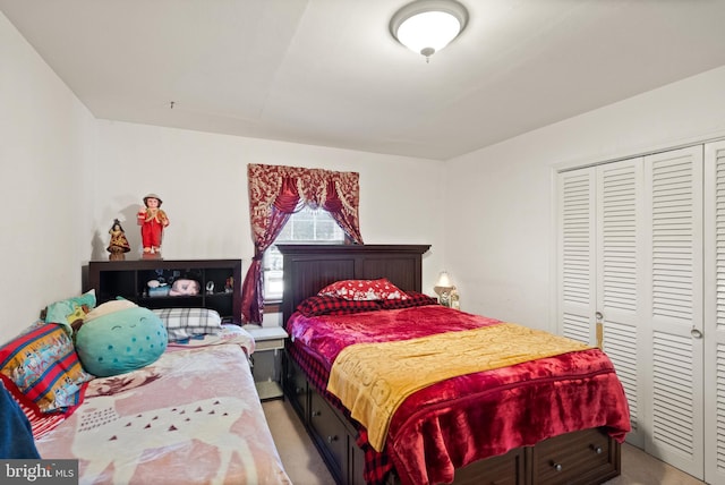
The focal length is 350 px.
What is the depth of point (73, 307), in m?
1.990
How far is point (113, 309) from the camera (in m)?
1.993
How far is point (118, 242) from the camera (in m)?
2.742
